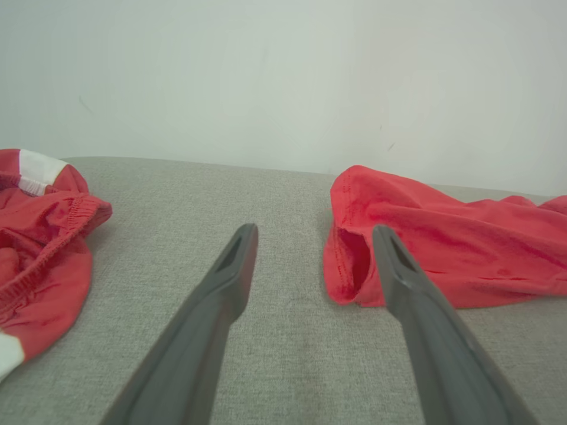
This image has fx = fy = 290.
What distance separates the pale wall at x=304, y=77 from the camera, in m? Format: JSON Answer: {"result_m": 0.516}
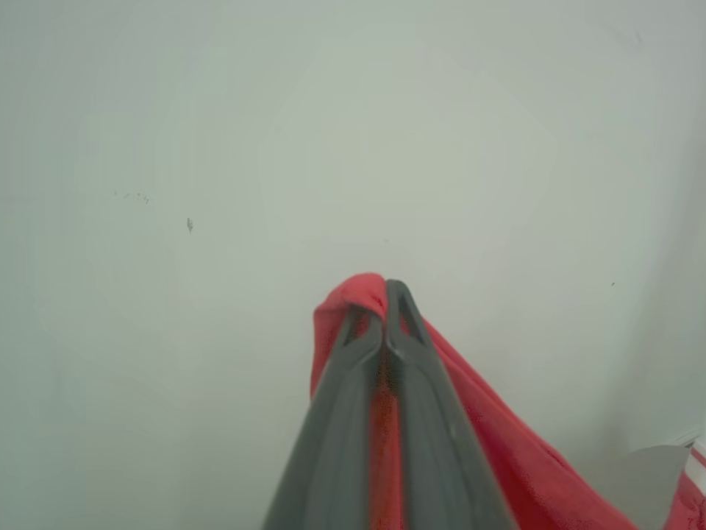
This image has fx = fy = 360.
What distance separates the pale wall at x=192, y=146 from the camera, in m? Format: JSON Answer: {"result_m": 0.255}
